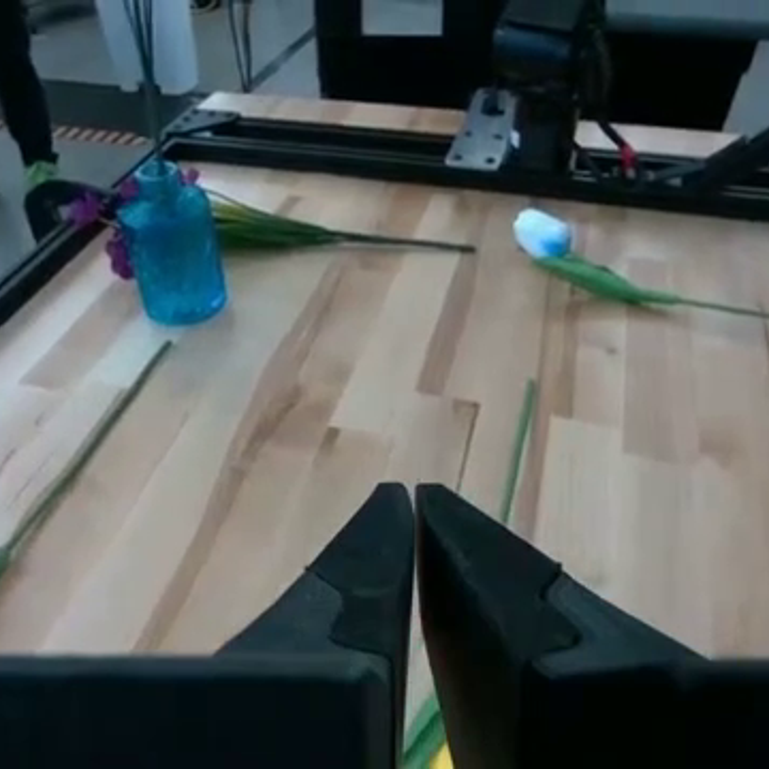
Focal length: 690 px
### If the blue vase were pushed a little toward the right edge of the frame, would it get farther from the centre?
no

### To push the blue vase off the farther of the photo's left and right edges, which side of it do I poke, left or right?
left

